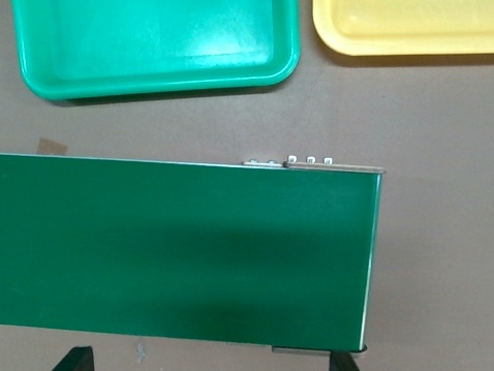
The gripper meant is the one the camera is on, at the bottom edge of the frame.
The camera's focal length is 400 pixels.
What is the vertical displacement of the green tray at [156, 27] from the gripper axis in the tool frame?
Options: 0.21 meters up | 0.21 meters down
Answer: 0.21 meters up
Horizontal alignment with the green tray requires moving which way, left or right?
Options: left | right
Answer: left
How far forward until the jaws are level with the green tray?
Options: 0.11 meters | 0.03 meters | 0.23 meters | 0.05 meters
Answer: 0.23 meters
